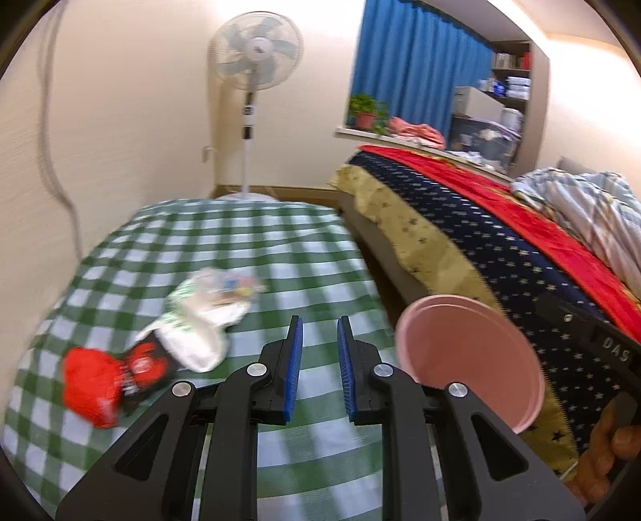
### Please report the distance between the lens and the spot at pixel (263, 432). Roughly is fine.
16 cm

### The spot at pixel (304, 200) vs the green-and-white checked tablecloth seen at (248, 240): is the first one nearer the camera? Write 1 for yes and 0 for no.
0

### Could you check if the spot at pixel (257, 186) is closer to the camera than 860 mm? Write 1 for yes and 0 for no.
0

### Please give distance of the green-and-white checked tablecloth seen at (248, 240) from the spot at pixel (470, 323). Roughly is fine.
41 cm

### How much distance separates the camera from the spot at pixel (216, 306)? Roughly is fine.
25 cm

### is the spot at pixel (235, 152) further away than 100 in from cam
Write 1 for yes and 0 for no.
0

